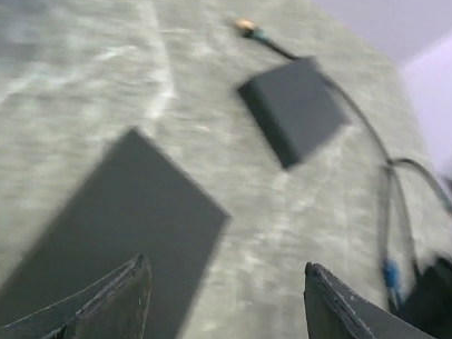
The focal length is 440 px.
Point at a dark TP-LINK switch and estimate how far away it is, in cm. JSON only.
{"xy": [291, 103], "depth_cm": 46.2}
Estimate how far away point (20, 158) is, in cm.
25.7
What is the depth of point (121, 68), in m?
0.340
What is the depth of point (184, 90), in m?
0.386
